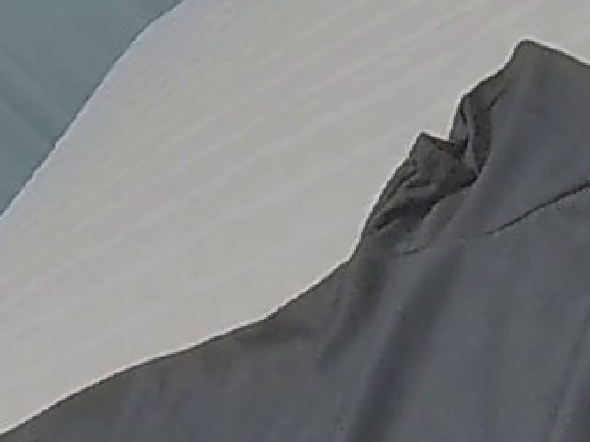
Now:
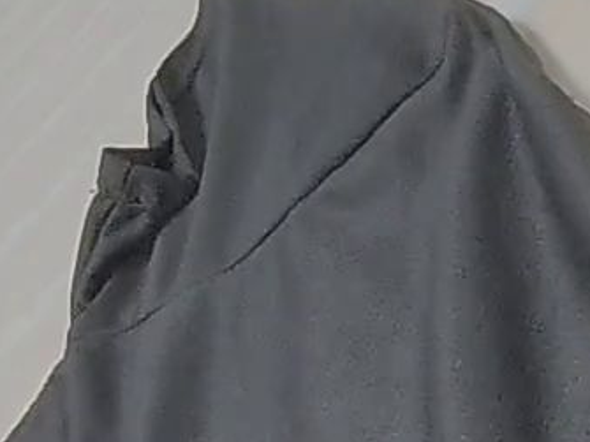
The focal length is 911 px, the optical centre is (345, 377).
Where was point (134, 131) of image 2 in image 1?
[441, 126]
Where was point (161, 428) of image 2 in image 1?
[405, 321]
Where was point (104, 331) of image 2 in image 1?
[382, 252]
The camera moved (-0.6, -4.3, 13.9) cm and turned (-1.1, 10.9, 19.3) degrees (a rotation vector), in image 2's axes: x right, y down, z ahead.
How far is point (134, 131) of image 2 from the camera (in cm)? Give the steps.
Same point in image 1: (441, 126)
Lens distortion: too large to triangulate
Estimated depth ≈ 40.4 cm
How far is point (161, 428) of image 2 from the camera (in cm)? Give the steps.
Same point in image 1: (405, 321)
Lens distortion: small
Without the rotation = (405, 321) rotated by (1.1, -10.9, -19.3) degrees = (209, 316)
Parallax in y = 316 - 428 = -112 px
Pixels from centre = 316 - 377 = -61 px
Depth = (focal length * move down - pixels from centre * move ahead) / parallax = (911 * (-4.3) - (-61) * 13.9) / (-112) = (-3917.3 - (-847.9)) / (-112) = -3069.4 / (-112) = 27.4 cm
